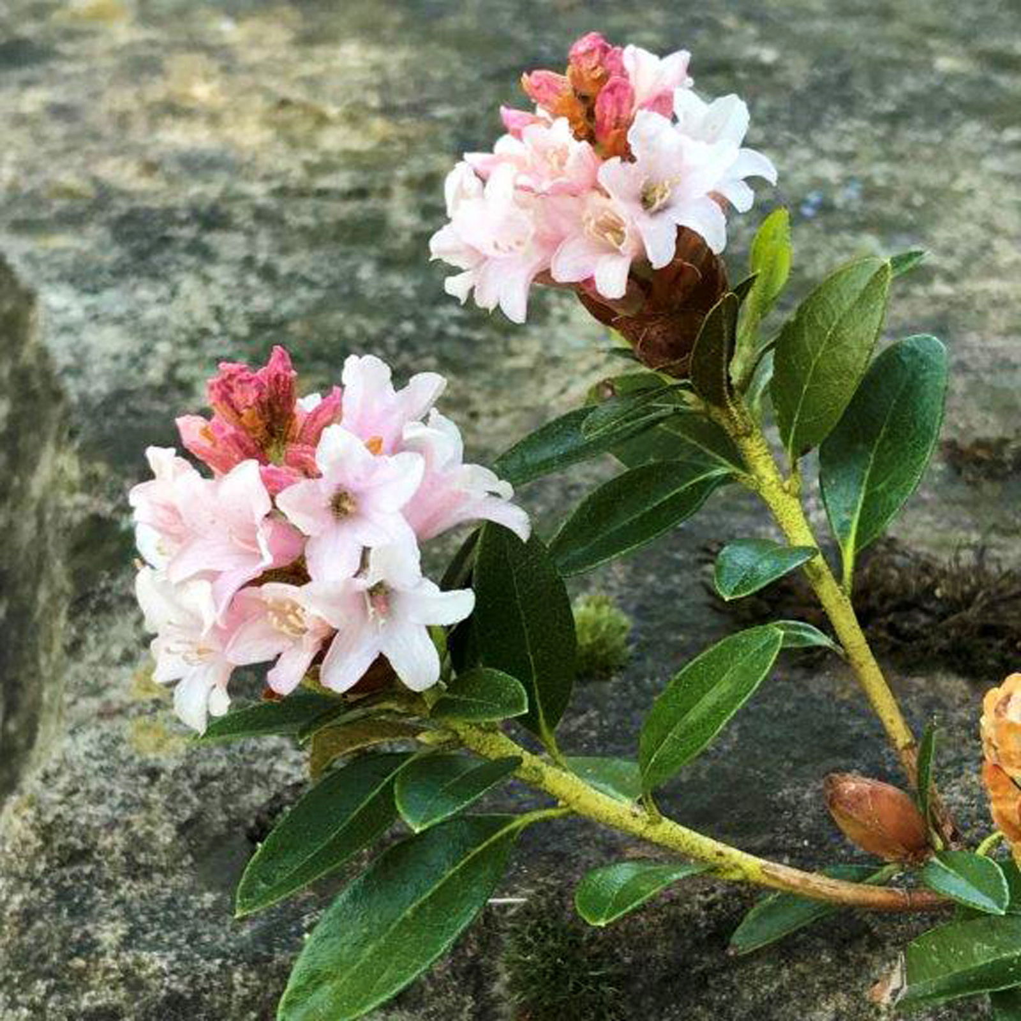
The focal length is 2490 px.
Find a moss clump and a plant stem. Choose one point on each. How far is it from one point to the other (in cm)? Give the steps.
Moss clump: at (600, 636), depth ≈ 33.2 cm
Plant stem: at (682, 835), depth ≈ 26.1 cm
Gap across the image ≈ 1.8 cm
Depth gap = 33.2 - 26.1 = 7.1 cm
Total distance = √(gap across the image² + depth gap²) = √(1.8² + 7.1²) = 7.3 cm
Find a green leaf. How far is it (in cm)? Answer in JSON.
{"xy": [882, 442], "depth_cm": 27.9}
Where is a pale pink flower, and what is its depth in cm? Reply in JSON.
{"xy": [386, 622], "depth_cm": 24.1}
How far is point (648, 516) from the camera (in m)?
0.276
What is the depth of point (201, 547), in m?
0.238
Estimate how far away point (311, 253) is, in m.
0.442
